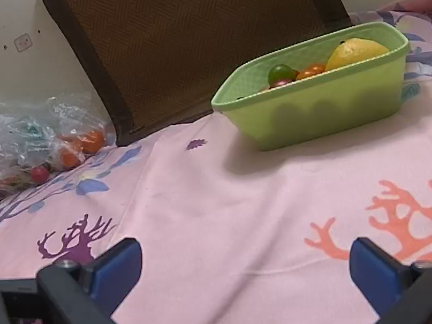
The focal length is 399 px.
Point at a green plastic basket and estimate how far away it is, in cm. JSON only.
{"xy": [322, 111], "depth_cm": 30.2}
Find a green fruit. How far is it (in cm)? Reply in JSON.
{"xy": [281, 72], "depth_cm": 39.8}
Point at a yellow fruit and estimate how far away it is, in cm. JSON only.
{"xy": [353, 53], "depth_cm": 29.8}
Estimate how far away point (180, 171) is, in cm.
36.3
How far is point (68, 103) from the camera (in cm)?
59.5
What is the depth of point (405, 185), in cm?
21.9
